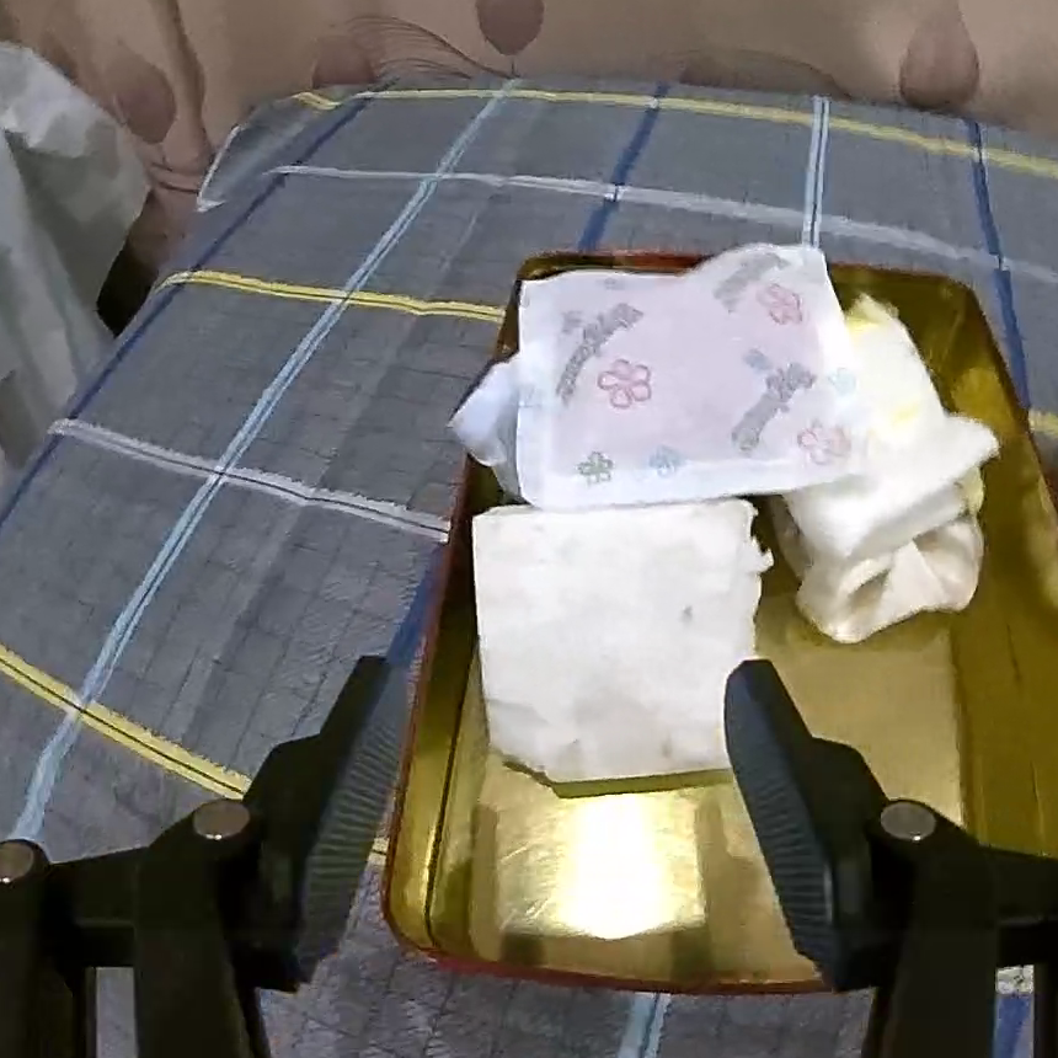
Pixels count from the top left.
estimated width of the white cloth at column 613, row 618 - 70mm
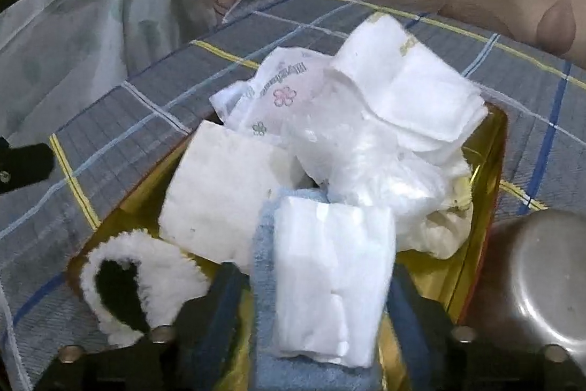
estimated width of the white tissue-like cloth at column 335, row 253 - 42mm
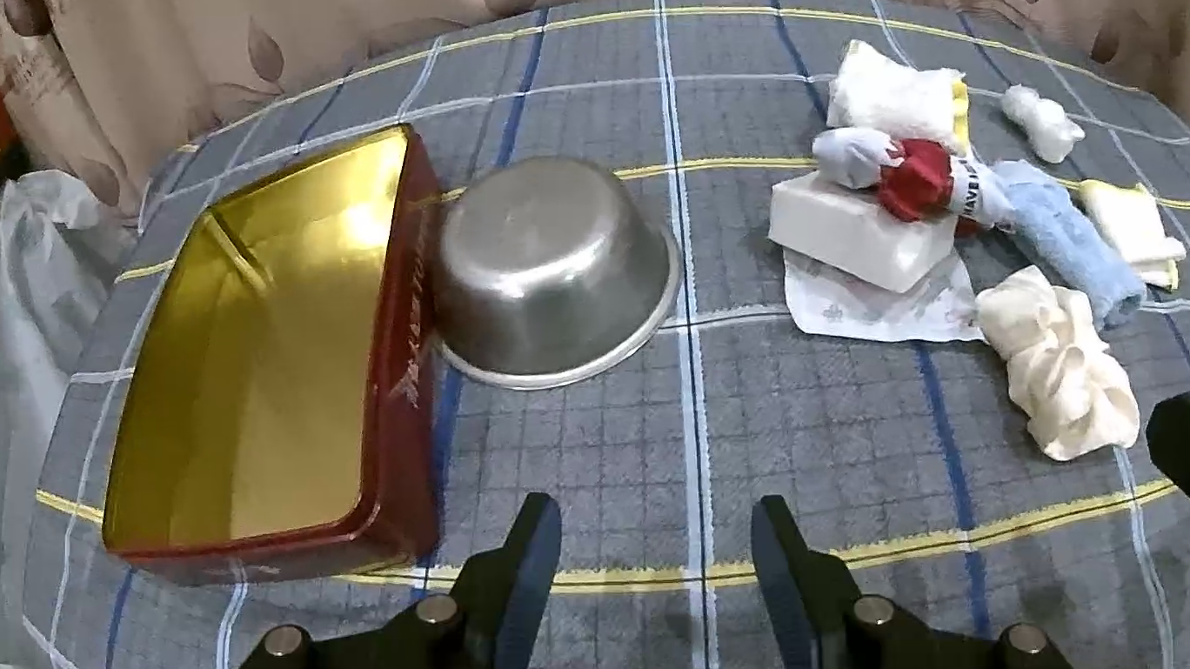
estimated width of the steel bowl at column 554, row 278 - 112mm
